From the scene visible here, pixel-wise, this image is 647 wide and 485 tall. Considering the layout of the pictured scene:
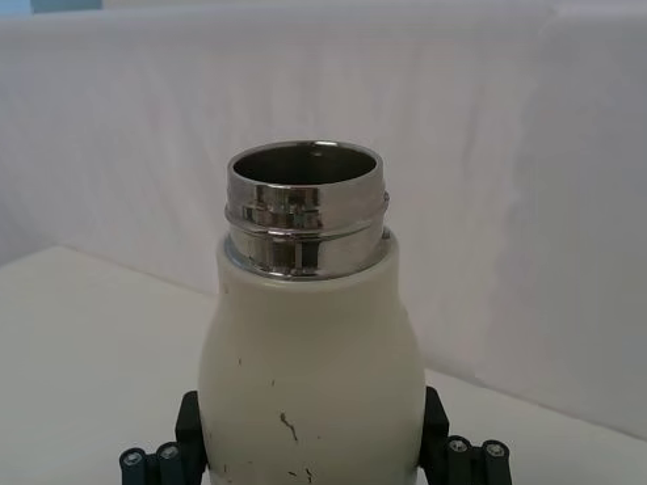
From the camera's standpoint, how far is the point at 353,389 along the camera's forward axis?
132 mm

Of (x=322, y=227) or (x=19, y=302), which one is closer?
(x=322, y=227)

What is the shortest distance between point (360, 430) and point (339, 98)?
0.337 meters

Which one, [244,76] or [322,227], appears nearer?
[322,227]

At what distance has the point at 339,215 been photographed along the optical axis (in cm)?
12.1

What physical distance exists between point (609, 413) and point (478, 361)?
10.0cm

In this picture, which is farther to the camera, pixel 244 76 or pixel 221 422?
pixel 244 76

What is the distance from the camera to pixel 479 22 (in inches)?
14.00

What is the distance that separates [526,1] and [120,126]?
42.7 cm

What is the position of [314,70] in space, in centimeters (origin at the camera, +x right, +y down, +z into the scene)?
(-0.8, -14.4, 42.8)

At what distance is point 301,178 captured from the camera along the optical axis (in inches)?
5.87

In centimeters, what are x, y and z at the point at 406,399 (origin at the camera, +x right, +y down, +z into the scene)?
(2.2, 4.3, 14.3)

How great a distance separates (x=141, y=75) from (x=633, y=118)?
439 millimetres

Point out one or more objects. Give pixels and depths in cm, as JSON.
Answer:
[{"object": "thermos", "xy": [305, 387], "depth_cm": 13.0}]

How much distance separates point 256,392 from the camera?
133 mm

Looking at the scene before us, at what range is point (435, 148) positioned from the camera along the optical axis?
402 millimetres

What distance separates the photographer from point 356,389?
0.132m

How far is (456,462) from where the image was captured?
0.148m
